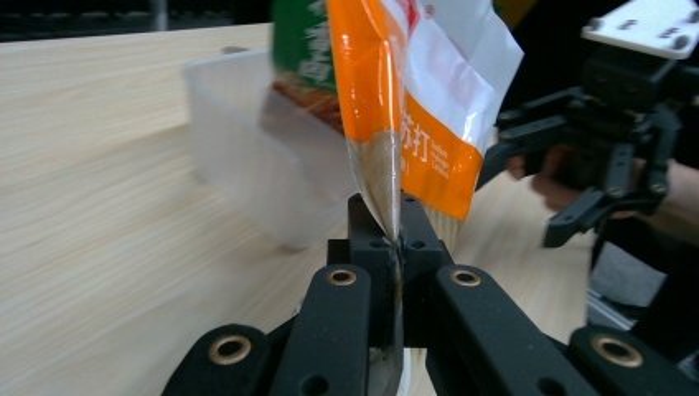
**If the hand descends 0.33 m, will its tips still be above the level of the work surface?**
No.

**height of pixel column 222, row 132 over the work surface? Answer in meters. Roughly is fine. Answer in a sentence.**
It's 0.07 m up.

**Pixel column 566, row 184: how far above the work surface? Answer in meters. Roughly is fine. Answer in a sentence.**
Its height is 0.10 m.

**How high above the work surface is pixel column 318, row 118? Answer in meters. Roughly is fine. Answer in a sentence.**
It's 0.06 m up.

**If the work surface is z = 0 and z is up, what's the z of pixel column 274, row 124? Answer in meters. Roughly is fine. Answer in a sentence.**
Its height is 0.03 m.

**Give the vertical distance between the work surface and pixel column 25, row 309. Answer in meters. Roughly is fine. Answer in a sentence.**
Its height is 0.00 m.

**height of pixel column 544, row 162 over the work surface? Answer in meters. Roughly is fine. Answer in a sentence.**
It's 0.11 m up.

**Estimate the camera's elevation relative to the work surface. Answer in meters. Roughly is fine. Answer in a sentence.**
The camera is at 0.22 m.

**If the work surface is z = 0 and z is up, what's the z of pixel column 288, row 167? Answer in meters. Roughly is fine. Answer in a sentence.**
Its height is 0.08 m.

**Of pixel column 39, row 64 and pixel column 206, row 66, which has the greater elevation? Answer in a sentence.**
Pixel column 206, row 66 is higher.

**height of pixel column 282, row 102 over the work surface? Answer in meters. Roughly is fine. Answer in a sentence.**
Its height is 0.06 m.

